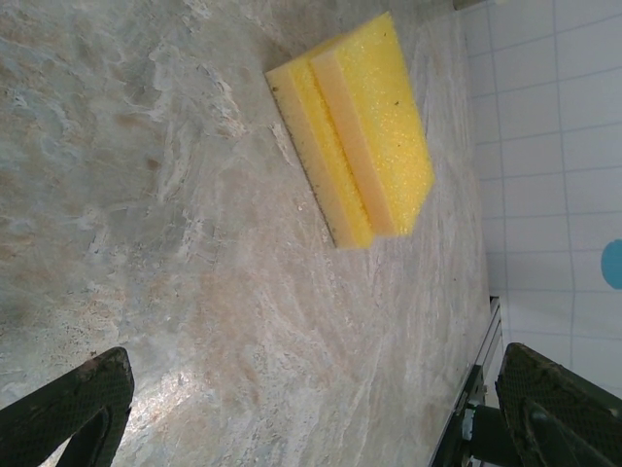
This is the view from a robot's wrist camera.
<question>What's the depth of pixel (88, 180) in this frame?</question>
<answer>12.4 centimeters or so.</answer>
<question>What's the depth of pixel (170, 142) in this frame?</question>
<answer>14.9 centimeters or so.</answer>
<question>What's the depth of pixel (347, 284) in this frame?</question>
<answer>25.7 centimeters or so.</answer>
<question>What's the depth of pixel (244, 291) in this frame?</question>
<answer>17.9 centimeters or so.</answer>
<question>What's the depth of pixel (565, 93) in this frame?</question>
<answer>58.3 centimeters or so.</answer>
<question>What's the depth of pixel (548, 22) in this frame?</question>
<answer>57.3 centimeters or so.</answer>
